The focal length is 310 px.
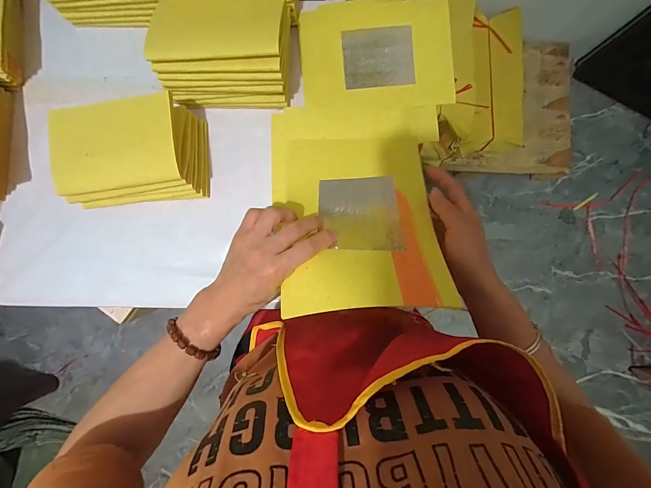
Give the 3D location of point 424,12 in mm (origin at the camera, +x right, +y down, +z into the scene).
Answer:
(147, -345, 459)

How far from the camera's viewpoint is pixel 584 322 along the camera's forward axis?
137.2 cm

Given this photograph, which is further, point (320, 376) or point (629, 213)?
point (629, 213)

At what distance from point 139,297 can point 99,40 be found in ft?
1.297

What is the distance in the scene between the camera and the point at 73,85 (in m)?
0.469

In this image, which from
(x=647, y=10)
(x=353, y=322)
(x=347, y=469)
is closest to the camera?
(x=347, y=469)

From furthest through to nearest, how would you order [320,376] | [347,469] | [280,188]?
[280,188] → [320,376] → [347,469]

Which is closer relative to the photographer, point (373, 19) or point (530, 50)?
point (373, 19)

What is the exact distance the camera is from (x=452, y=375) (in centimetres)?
21.9

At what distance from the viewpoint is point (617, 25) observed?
1203 millimetres

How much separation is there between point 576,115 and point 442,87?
1.541 metres

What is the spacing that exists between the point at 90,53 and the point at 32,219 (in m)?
0.265

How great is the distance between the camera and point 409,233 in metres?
0.329

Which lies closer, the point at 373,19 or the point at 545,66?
the point at 373,19

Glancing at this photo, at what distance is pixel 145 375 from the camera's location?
291mm

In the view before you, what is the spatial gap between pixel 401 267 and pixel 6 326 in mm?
1841

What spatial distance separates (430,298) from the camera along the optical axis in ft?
0.856

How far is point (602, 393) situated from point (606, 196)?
843mm

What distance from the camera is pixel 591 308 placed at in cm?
137.2

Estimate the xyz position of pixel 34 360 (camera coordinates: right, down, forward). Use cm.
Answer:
(-126.5, 50.6, 133.8)

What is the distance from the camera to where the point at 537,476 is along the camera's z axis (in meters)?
0.160

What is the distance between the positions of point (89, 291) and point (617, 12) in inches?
75.72

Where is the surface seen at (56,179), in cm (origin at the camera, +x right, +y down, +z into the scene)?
(-33.8, -8.1, 38.6)
